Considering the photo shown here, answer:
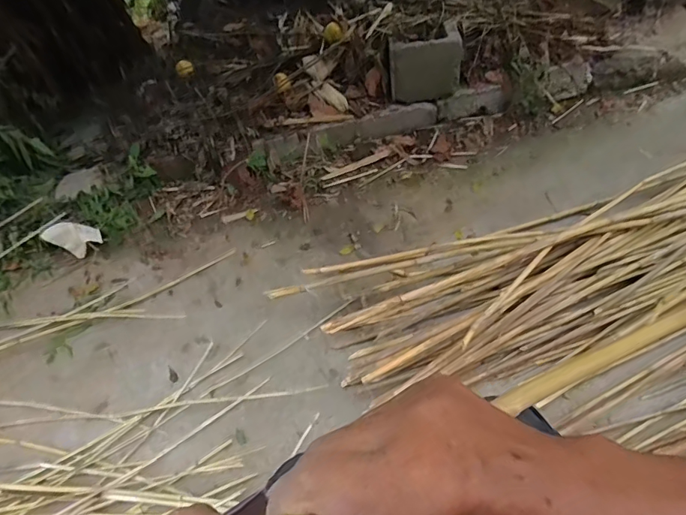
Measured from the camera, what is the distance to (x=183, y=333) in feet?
3.813

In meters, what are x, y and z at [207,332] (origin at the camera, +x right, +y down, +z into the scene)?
(-0.332, 0.184, 1.162)

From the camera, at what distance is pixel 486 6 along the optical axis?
5.693ft

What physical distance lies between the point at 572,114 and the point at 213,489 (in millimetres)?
1590

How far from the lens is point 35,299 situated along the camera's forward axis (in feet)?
4.182

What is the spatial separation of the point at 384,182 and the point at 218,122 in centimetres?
55.7

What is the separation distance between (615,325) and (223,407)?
0.857 meters

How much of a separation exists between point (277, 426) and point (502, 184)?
3.102 ft

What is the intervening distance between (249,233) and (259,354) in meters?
0.395

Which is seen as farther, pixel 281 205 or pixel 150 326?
pixel 281 205

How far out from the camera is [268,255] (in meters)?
1.312

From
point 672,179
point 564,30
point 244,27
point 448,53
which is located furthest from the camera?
point 244,27

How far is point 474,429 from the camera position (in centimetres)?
18.1

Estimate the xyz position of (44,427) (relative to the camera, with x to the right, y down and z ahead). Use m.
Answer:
(-0.639, 0.363, 1.019)

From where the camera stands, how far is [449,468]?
161mm

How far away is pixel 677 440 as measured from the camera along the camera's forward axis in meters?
0.843

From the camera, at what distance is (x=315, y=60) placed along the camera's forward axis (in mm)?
1621

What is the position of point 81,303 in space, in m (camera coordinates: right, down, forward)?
(-0.684, 0.121, 1.245)

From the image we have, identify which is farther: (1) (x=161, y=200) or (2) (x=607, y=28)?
(2) (x=607, y=28)

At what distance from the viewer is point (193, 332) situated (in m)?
1.167

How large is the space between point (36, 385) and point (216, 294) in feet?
1.481

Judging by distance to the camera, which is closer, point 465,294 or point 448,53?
point 465,294

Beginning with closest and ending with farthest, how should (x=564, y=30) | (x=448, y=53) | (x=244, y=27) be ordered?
(x=448, y=53) → (x=564, y=30) → (x=244, y=27)
